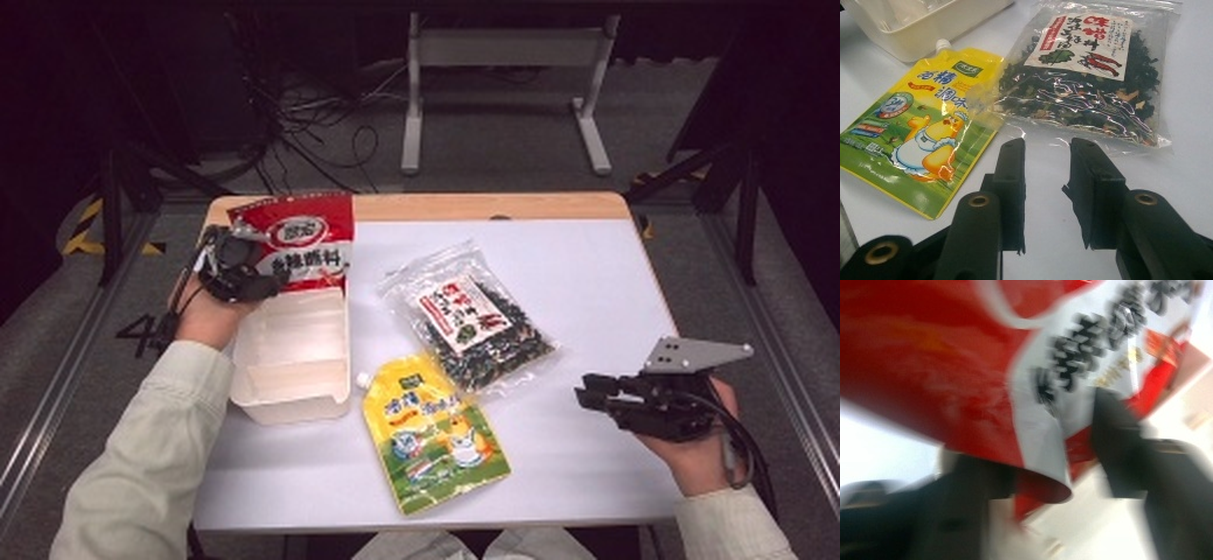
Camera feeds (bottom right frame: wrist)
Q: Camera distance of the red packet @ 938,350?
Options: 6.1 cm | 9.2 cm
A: 6.1 cm
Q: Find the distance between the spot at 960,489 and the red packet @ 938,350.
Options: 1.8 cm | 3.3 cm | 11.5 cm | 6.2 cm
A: 3.3 cm
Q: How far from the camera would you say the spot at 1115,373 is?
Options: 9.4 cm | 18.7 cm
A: 9.4 cm
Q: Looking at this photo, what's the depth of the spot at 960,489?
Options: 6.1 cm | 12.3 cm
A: 6.1 cm
